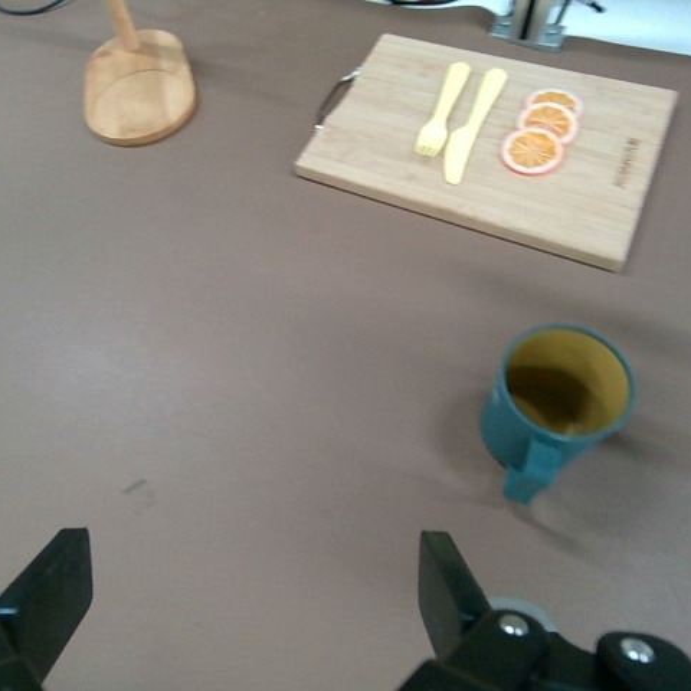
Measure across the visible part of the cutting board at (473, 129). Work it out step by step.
Physical size ≈ 32.4 cm
Opposite edges: (348, 92), (650, 183)
Apparent size = √((650 - 348)² + (183 - 92)²) = 315 px
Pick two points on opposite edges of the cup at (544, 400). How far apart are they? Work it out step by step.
Physical size ≈ 11.3 cm
Opposite edges: (488, 447), (612, 346)
Apparent size = √((612 - 488)² + (447 - 346)²) = 160 px
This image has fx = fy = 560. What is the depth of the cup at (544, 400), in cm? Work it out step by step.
Distance from the camera = focal length · physical size / apparent size = 560 · 11.3 / 160 = 39.5 cm
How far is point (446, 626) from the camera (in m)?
0.123
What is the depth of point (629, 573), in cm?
38.9
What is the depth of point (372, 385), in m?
0.479
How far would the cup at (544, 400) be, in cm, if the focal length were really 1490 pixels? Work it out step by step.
Distance from the camera = focal length · physical size / apparent size = 1490 · 11.3 / 160 = 105.2 cm
